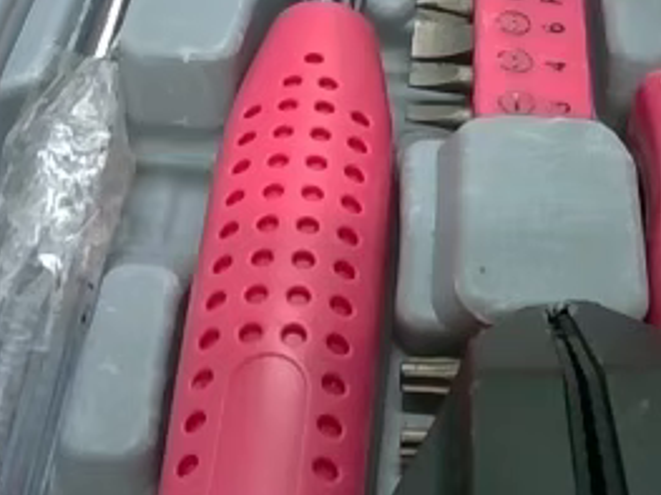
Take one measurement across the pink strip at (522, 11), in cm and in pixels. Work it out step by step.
True span ≈ 1.6 cm
Edge pixels: (476, 11), (584, 11)
Span in the image = 584 - 476 = 108 px
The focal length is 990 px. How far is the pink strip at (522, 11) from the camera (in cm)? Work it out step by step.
Distance from the camera = focal length × true span / span in the image = 990 × 1.6 / 108 = 14.7 cm
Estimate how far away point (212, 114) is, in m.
0.132
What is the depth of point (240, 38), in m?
0.132
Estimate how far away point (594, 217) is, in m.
0.117
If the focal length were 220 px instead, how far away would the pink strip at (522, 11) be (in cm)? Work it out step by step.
Distance from the camera = focal length × true span / span in the image = 220 × 1.6 / 108 = 3.3 cm
